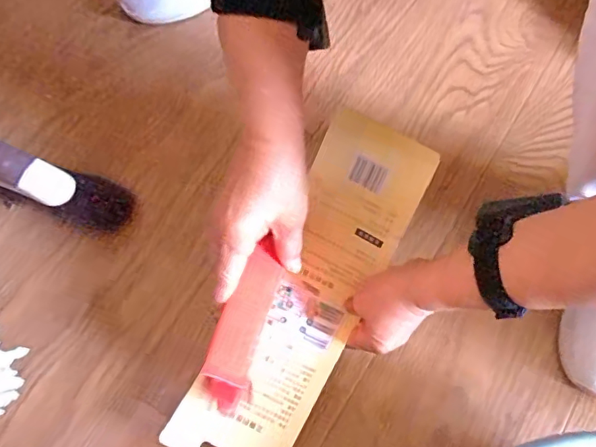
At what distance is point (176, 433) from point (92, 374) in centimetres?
13.1

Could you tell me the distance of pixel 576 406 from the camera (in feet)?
1.471

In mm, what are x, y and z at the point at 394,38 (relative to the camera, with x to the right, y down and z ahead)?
(130, -241, 657)

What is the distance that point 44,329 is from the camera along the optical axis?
0.555 metres

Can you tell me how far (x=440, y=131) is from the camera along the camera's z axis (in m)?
0.598

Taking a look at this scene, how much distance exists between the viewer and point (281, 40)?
35.7 centimetres

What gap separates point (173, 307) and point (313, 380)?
0.178 meters

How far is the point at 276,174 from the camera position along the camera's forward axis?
38.3 centimetres

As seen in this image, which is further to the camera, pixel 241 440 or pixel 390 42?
pixel 390 42

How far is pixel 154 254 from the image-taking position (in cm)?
57.7

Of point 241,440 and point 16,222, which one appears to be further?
point 16,222

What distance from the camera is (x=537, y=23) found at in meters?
0.644

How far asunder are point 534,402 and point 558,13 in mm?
514

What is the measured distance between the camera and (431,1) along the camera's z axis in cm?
68.3

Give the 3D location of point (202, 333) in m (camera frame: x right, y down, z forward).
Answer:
(-0.094, 0.115, 0.536)

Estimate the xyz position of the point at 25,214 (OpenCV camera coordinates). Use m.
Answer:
(-0.296, -0.007, 0.621)

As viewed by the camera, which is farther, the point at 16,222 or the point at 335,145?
the point at 16,222

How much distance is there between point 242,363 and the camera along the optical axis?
1.326 ft

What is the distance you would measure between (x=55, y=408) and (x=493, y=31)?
0.670 metres

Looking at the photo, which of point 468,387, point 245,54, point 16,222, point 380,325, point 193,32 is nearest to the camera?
point 245,54

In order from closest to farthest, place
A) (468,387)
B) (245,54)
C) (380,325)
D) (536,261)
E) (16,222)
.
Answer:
(536,261) < (245,54) < (380,325) < (468,387) < (16,222)

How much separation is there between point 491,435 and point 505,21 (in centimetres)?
52.7

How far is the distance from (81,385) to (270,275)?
0.806 feet
